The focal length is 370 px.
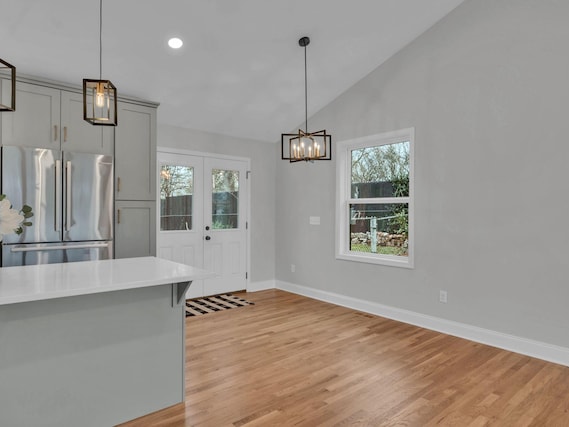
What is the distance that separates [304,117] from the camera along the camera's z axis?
18.0 feet

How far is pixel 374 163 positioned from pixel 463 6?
1.85m

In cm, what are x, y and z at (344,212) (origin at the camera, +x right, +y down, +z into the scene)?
(81, -1, 506)

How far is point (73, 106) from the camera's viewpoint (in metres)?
3.71

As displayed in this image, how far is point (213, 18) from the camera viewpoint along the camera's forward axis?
11.2 feet

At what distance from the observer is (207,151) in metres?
5.27

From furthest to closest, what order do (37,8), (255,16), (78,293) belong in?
(255,16) > (37,8) > (78,293)

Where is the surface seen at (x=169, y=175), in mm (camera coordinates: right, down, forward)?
(-1537, -508, 4915)

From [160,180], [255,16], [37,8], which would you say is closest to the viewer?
[37,8]

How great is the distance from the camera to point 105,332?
2.11 metres

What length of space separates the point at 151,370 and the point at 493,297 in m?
3.13

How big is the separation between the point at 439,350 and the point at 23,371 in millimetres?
3213

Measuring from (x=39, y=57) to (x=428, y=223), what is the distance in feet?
13.7

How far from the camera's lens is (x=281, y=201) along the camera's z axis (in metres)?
5.95

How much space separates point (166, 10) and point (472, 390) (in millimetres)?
3866

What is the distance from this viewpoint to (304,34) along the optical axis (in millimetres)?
3841

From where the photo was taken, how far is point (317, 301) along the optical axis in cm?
520

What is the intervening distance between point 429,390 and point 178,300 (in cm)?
187

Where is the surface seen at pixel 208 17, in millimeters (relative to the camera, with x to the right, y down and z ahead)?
(-696, -1792, 3377)

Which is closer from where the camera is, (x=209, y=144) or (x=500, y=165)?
(x=500, y=165)

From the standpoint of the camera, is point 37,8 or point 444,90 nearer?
point 37,8

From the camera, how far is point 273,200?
238 inches

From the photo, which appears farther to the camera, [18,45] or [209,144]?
[209,144]
